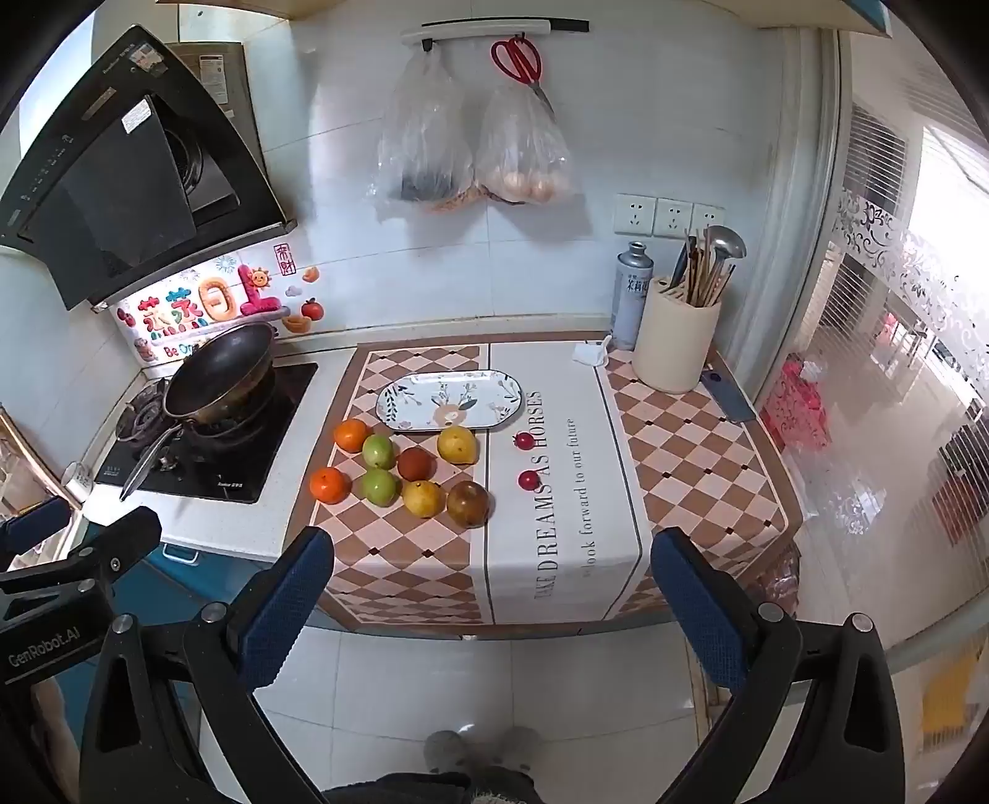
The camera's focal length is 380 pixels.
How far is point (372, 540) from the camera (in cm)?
54.1
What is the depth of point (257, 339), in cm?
74.9
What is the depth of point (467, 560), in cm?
51.4
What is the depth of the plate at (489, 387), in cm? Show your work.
True span: about 28.2 cm
Edges: (375, 405), (522, 397)
Span in the image = sqrt((522 - 375)^2 + (405 - 397)^2) = 147 px
Distance = focal length * true span / span in the image = 380 * 28.2 / 147 = 72.9 cm
